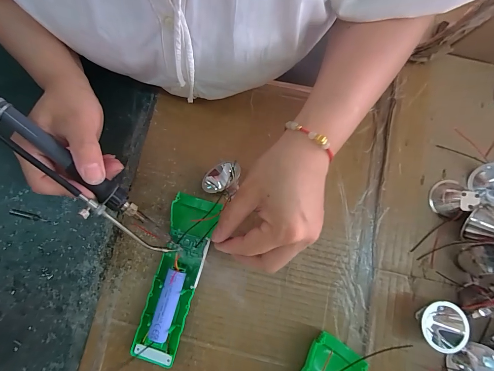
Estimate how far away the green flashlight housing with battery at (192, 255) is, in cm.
27.2
